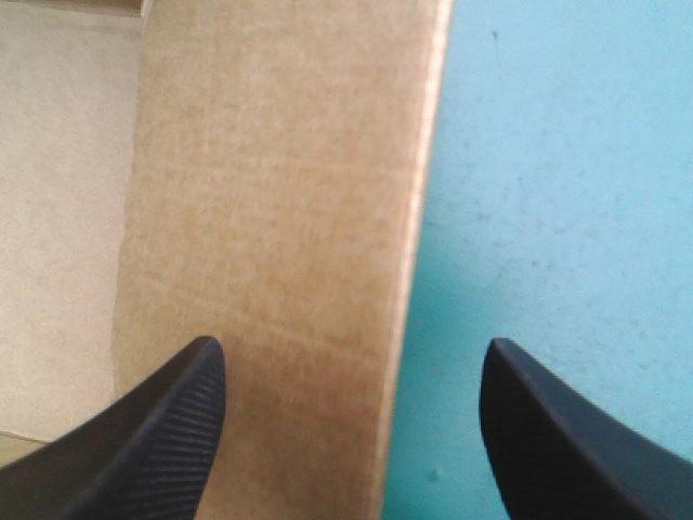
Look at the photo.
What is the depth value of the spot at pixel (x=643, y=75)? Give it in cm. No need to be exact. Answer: Roughly 20 cm from the viewpoint.
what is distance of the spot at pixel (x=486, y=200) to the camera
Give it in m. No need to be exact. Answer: It's roughly 0.21 m from the lens.
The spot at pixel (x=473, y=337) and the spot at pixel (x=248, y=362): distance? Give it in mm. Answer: Close to 112 mm.
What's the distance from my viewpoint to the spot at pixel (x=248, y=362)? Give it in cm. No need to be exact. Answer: It's about 13 cm away.
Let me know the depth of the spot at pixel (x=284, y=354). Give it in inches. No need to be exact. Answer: About 5 in.
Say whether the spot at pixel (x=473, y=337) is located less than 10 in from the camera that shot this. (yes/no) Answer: yes
